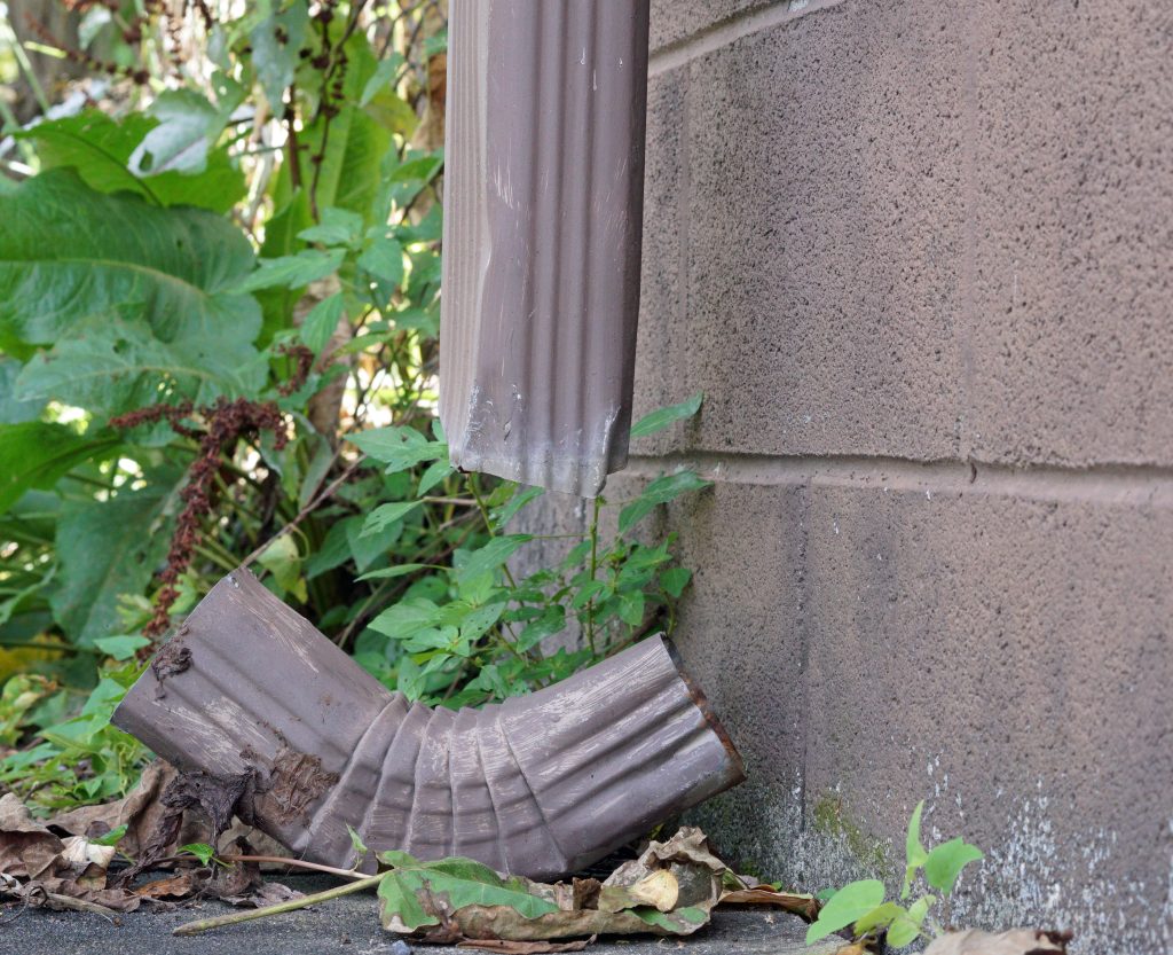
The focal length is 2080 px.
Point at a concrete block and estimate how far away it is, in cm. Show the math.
Position in the image: (748, 650)
Opposite edges: (738, 487), (763, 871)
Size in pixels = sqrt((763 - 738)**2 + (871 - 487)**2) = 385 px
Actual size ~ 18.5 cm
Distance from the camera = focal length * actual size / size in pixels = 2080 * 18.5 / 385 = 99.9 cm
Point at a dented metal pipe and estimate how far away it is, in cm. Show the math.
Position in the image: (424, 753)
Opposite edges: (124, 702), (738, 781)
Size in pixels = sqrt((738 - 124)**2 + (781 - 702)**2) = 619 px
Actual size ~ 29.1 cm
Distance from the camera = focal length * actual size / size in pixels = 2080 * 29.1 / 619 = 97.8 cm
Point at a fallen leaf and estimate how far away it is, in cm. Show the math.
Position in the image: (559, 906)
Opposite edges: (379, 908), (719, 890)
Size in pixels = sqrt((719 - 379)**2 + (908 - 890)**2) = 340 px
Actual size ~ 14.7 cm
Distance from the camera = focal length * actual size / size in pixels = 2080 * 14.7 / 340 = 89.9 cm
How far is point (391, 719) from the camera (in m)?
0.999
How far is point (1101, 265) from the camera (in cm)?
78.1
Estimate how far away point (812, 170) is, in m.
0.950
